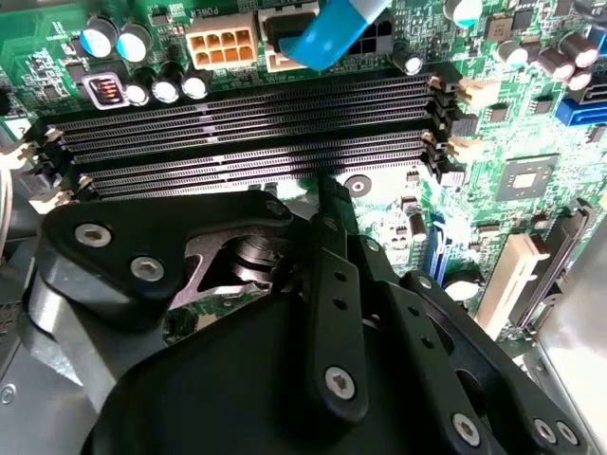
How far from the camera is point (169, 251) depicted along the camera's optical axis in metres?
0.08

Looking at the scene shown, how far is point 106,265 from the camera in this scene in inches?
2.72

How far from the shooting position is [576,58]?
0.369ft

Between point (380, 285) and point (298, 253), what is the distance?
0.03 metres

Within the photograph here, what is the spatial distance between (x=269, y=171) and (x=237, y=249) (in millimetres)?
42

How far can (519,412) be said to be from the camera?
0.267ft

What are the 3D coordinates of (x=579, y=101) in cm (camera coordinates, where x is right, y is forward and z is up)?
(9.3, 12.5, 4.2)

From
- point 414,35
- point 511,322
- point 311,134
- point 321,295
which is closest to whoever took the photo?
point 321,295

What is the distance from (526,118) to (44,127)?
17.1cm

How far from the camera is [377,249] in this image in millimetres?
128

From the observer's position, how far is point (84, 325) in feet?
0.22

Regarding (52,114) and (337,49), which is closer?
(337,49)

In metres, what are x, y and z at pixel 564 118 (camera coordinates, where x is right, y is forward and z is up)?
(0.094, 0.133, 0.039)

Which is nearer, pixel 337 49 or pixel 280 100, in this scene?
pixel 337 49

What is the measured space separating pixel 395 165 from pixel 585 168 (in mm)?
85

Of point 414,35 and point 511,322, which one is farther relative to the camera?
point 511,322

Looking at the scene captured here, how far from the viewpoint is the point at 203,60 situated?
10.7 cm

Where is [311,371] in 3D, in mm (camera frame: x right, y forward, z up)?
(2, 63, -24)

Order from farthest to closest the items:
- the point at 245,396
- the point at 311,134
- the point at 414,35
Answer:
the point at 311,134 → the point at 414,35 → the point at 245,396

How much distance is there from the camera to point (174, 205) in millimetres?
95

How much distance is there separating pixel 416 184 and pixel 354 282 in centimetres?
8.0

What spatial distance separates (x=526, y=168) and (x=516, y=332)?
15.7 cm

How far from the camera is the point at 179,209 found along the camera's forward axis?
0.09 metres
